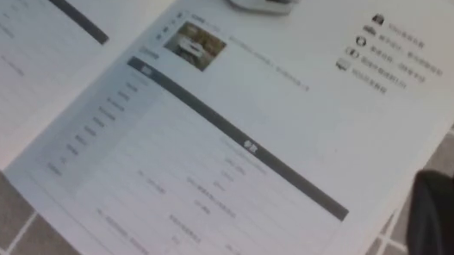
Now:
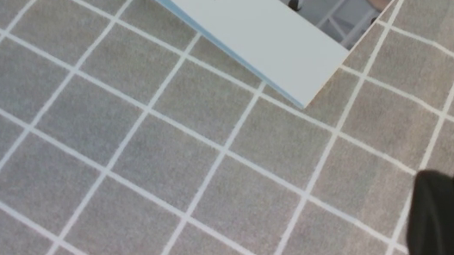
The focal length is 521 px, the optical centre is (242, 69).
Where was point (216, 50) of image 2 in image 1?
out of view
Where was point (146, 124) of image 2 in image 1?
out of view
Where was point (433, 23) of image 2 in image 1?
out of view
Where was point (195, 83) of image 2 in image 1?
out of view
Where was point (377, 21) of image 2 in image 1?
out of view
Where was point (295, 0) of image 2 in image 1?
out of view
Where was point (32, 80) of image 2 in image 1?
out of view
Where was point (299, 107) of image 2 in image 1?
out of view
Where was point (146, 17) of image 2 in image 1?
out of view
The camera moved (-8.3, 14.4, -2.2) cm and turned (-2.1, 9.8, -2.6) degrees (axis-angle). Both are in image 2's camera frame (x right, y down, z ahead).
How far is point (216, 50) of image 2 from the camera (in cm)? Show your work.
In image 1: out of view, so can't triangulate
Depth ~ 30.2 cm
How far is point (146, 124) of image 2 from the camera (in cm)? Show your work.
In image 1: out of view, so can't triangulate
Depth ~ 28.2 cm
